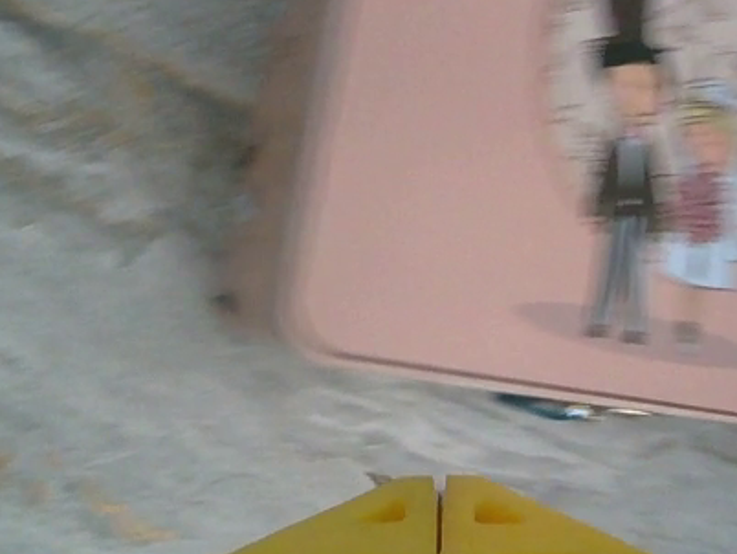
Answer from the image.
The camera sees the point at (362, 310) at a depth of 178 millimetres.
The segment joining the point at (662, 43) and the point at (631, 395) has a length of 112 millimetres.
A string stretched from the point at (343, 452) to the point at (649, 246) would measure 131 millimetres.
Depth-wise, of the point at (662, 43) and the point at (308, 132), the nearer is the point at (308, 132).
Between the point at (263, 145) and the point at (343, 452), the more distant from the lens is the point at (343, 452).
Measured in 3D, the distance from the point at (362, 310) to the point at (308, 132) is 45 millimetres.
From the viewpoint of this photo, the point at (631, 395) is 214 millimetres away.
